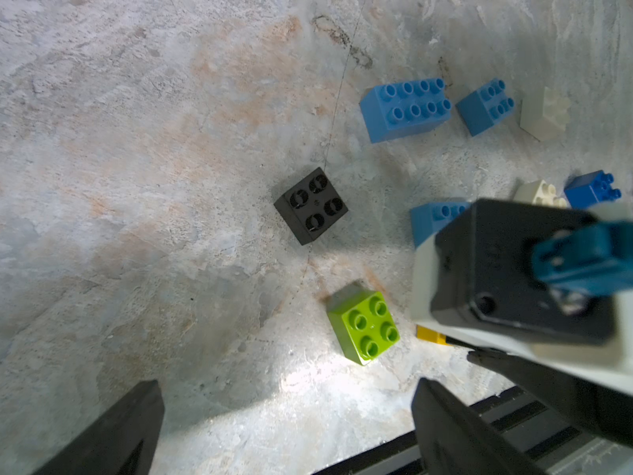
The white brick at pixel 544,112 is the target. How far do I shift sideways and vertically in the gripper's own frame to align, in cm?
right: 24.0, up: 7.7
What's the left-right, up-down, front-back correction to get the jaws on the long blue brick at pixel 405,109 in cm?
right: 8.6, up: 8.1, forward: 15.0
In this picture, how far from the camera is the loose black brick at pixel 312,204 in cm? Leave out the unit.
16.0
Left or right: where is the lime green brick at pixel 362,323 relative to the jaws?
right
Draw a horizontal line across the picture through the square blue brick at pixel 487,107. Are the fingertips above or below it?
Below
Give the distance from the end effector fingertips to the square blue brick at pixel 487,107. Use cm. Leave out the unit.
26.2
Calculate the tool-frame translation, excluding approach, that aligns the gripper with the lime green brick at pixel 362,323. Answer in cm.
right: 4.5, down: 2.3
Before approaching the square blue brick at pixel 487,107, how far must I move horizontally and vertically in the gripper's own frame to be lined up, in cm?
right: 16.8, up: 8.2
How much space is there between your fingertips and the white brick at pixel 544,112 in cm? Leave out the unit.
32.7
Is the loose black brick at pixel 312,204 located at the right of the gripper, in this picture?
Yes
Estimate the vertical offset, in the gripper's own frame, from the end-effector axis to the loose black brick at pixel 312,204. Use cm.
up: 3.5
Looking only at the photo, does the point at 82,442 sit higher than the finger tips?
No
